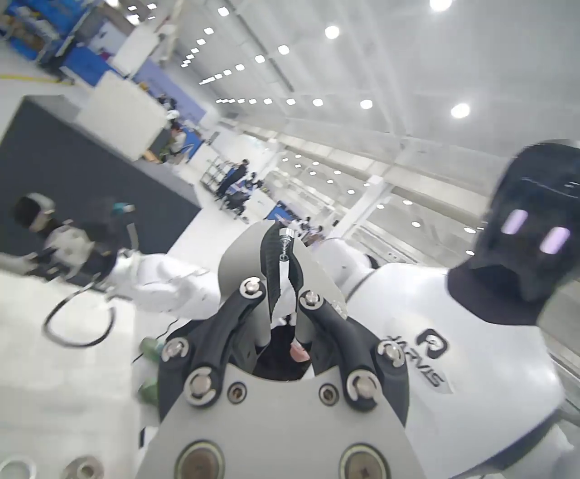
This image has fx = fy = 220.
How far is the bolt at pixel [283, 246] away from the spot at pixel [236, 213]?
572.6 cm
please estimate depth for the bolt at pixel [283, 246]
13.2 cm
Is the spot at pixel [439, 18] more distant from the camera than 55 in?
yes
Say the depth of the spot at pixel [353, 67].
385.9 cm
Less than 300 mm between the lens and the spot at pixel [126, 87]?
no
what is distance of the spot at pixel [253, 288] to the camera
9.0 cm
